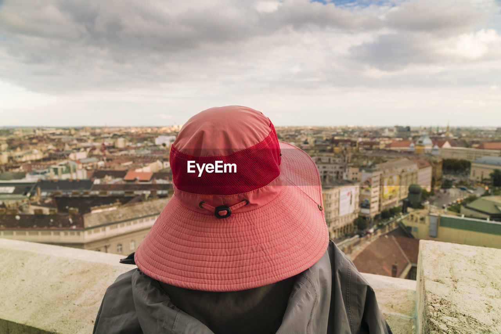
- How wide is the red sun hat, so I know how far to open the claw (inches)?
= 11.6
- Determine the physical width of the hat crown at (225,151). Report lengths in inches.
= 7.1
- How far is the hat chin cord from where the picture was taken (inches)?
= 24.7
